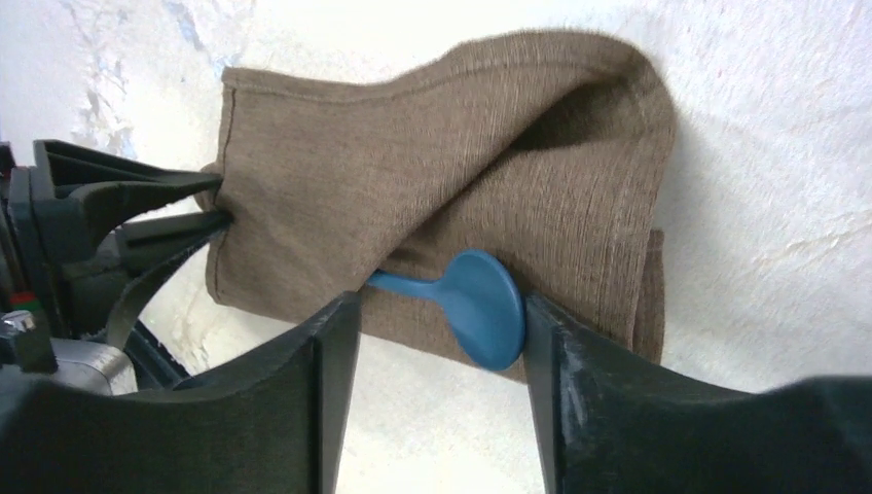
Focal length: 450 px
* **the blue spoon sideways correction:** right 1.3 cm
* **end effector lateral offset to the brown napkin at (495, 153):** right 1.8 cm
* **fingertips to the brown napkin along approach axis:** 3.3 cm
